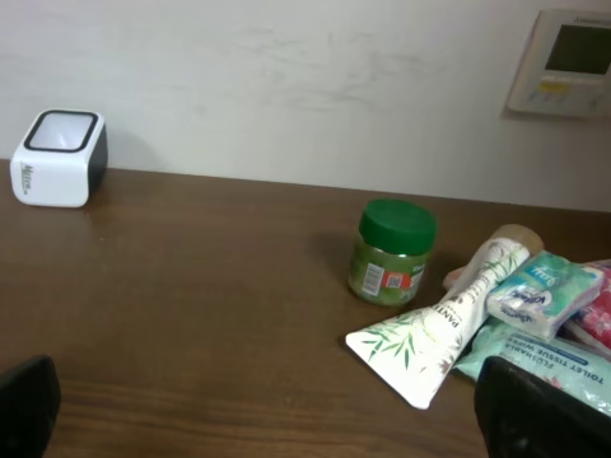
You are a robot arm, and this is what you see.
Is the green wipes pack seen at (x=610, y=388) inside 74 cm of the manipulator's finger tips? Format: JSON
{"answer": true}
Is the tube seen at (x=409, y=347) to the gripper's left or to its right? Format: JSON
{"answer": "right"}
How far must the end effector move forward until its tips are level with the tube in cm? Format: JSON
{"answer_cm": 17.5}
